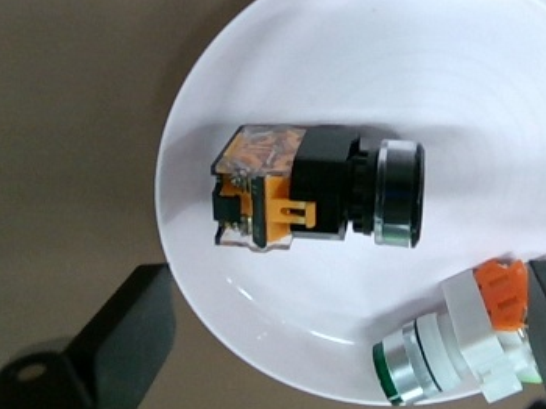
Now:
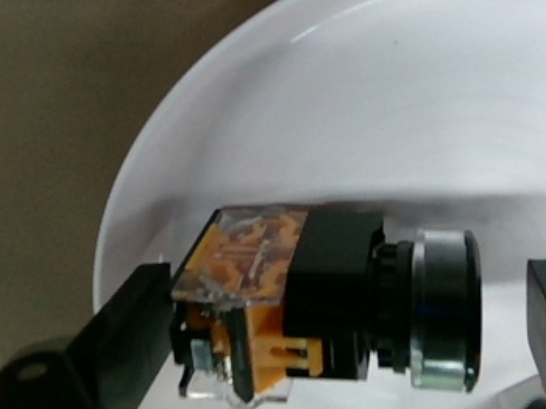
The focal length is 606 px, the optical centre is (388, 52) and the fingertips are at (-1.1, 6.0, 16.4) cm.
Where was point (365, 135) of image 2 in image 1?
[349, 76]
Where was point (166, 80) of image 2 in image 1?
[208, 34]
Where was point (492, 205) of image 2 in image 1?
[439, 133]
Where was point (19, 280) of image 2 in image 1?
[98, 180]
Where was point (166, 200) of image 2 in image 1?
[205, 124]
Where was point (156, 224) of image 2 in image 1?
[199, 134]
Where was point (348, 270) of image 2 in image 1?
[334, 160]
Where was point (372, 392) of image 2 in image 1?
[348, 252]
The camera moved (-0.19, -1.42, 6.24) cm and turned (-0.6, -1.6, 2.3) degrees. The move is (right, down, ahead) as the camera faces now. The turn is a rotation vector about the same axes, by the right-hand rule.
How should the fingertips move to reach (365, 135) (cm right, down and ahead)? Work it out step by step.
Same point in image 1: (349, 76)
Lens distortion: small
Corrected for the turn = (349, 76) rotated by (0.6, 1.6, -2.3) degrees = (367, 71)
Disparity in y = 71 − 135 = -64 px
Pixels from centre = 71 − 52 = 19 px
Depth = (focal length × move down − pixels from centre × move ahead) ÷ disparity = (606 × (-1.42) − 19 × 6.24) ÷ (-64) = (-860.52 − 118.56) ÷ (-64) = -979.08 ÷ (-64) = 15.3 cm
Right of the camera = (x − centre x) × depth ÷ focal length = (365 − 388) × 15.3 ÷ 606 = -0.6 cm
Down from the camera = (y − centre y) × depth ÷ focal length = (135 − 52) × 15.3 ÷ 606 = 2.1 cm
From the fingertips = (right, down, depth) − fingertips = (-0.6, 2.1, 15.3) − (-1.1, 6.0, 16.4) = (0.5, -3.9, -1.1) cm
Between the fingers? no
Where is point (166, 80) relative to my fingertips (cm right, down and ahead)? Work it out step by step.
Same point in image 1: (208, 34)
Lens distortion: small
Corrected for the turn = (208, 34) rotated by (0.6, 1.6, -2.3) degrees = (226, 35)
Disparity in x = 226 − 166 = 60 px
Pixels from centre = 226 − 388 = -162 px
Depth = (focal length × move right − pixels from centre × move ahead) ÷ disparity = (606 × (-0.19) − (-162) × 6.24) ÷ 60 = (-115.14 − (-1010.88)) ÷ 60 = 895.74 ÷ 60 = 14.9 cm
Right of the camera = (x − centre x) × depth ÷ focal length = (166 − 388) × 14.9 ÷ 606 = -5.5 cm
Down from the camera = (y − centre y) × depth ÷ focal length = (80 − 52) × 14.9 ÷ 606 = 0.7 cm
From the fingertips = (right, down, depth) − fingertips = (-5.5, 0.7, 14.9) − (-1.1, 6.0, 16.4) = (-4.4, -5.3, -1.5) cm
Between the fingers? no
